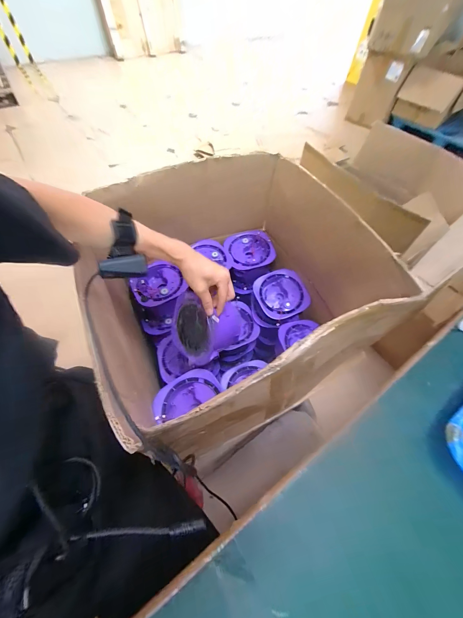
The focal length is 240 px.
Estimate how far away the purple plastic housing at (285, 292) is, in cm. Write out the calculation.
Opposite edges: (252, 301), (298, 276)
Real span ≈ 15.2 cm
Apparent span = √((298 − 252)² + (301 − 276)²) = 52 px
Distance = focal length × real span ÷ apparent span = 240 × 15.2 ÷ 52 = 70.2 cm
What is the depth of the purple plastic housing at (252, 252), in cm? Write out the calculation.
Opposite edges: (225, 250), (275, 250)
Real span ≈ 14.8 cm
Apparent span = 275 − 225 = 50 px
Distance = focal length × real span ÷ apparent span = 240 × 14.8 ÷ 50 = 71.0 cm
